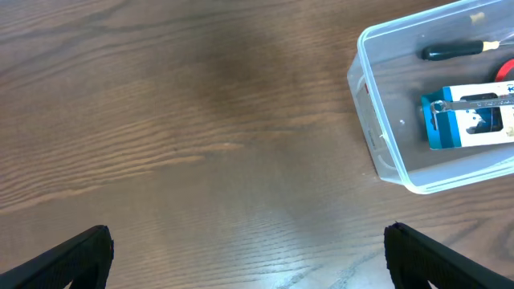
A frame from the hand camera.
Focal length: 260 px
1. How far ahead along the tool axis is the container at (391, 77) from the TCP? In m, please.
About 0.31 metres.
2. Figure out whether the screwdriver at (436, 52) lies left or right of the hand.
Right.
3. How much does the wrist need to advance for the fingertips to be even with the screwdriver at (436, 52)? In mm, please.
About 303 millimetres.
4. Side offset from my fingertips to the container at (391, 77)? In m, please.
0.19 metres right.
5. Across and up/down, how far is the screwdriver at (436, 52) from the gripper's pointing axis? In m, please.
0.24 metres right; 0.03 metres up.
